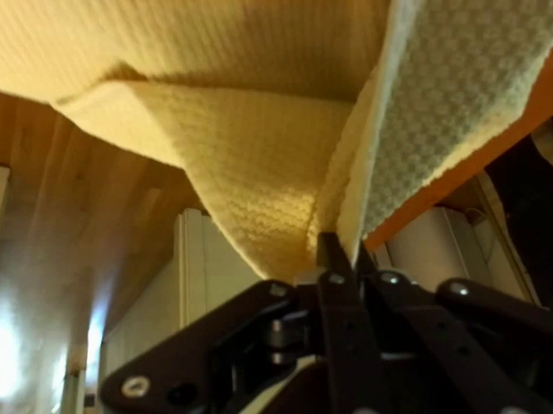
closer one? the spot at (45,280) / the spot at (492,152)
Return JSON.
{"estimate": "spot at (492,152)"}
closer one? the spot at (26,70) / the spot at (30,169)
Return JSON.
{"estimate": "spot at (26,70)"}
closer one? the spot at (469,296) / the spot at (95,298)
Return JSON.
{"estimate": "spot at (469,296)"}
Say the depth of the spot at (13,150). (Unit: meters) Return JSON.
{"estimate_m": 1.50}
